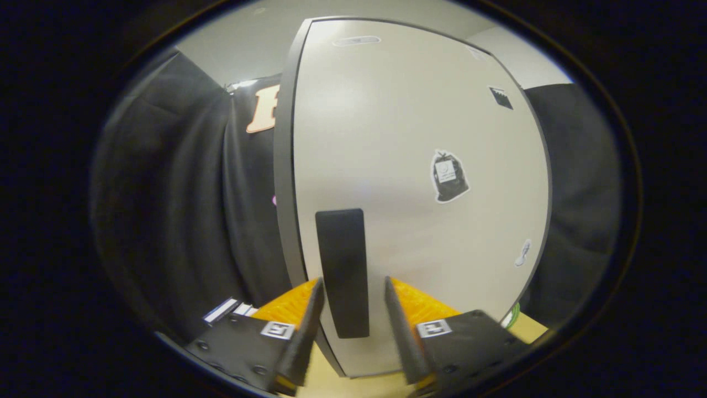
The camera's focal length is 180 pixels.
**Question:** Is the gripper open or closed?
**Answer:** Open

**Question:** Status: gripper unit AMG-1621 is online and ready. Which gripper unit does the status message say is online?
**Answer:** The unit that is online is AMG-1621.

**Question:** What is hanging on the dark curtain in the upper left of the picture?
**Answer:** A pale orange letter shape

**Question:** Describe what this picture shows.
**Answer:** A fisheye view shows a gripper with orange and black fingers in front of a large pale panel with a dark handle and a few stickers, with black curtains on either side.

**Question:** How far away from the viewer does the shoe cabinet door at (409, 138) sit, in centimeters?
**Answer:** 12.7 cm

